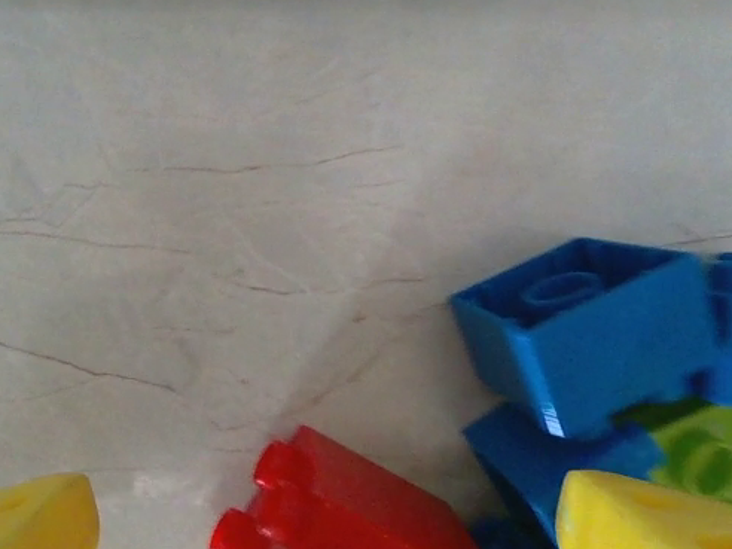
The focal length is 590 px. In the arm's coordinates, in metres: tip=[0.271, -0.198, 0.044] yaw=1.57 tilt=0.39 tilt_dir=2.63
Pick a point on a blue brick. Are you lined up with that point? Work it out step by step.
Blue brick: pixel (592, 329)
Where the gripper would land: (326, 504)
Error right in the picture ≈ 0.041 m
Error up in the picture ≈ 0.028 m
Picture right, in the arm's axes = (cos(yaw), sin(yaw)) = (cos(1.57), sin(1.57)) = (0.001, 1.000)
Picture up, in the arm's axes = (-sin(yaw), cos(yaw)) = (-1.000, 0.001)
Move = error right × picture right + error up × picture up = 0.041 × (0.001, 1.000) + 0.028 × (-1.000, 0.001) = (-0.028, 0.041) m
Target = tip + move = (0.271, -0.198) + (-0.028, 0.041) = (0.243, -0.157) m
Length of the move = √((-0.028)² + 0.041²) = 0.050 m
Lined up (within 0.02 m)? 0.050 ≥ 0.02, so no
